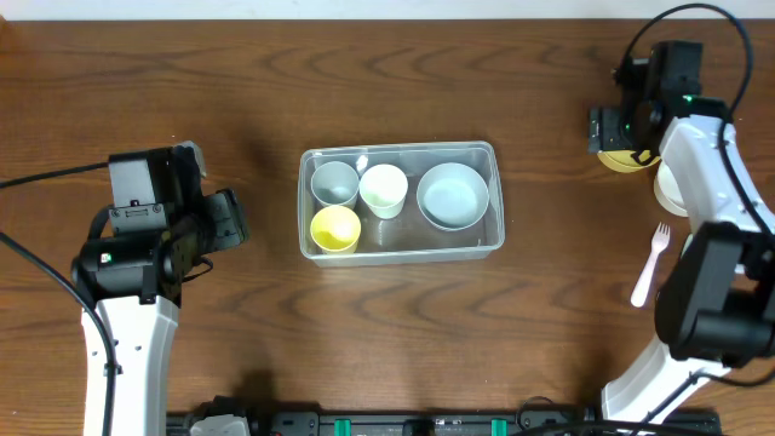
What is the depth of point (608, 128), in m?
0.807
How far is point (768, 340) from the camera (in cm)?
48.5
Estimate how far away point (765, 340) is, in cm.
48.5
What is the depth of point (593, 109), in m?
0.826
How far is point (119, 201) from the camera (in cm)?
50.4
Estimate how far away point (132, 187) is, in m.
0.503
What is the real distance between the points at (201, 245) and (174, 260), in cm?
11.5
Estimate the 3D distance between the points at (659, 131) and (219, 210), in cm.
51.2
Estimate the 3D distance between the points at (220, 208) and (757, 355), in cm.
55.6
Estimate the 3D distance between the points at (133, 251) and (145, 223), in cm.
5.5
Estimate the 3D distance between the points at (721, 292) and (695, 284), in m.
0.023
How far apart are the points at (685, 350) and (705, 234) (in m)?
0.114
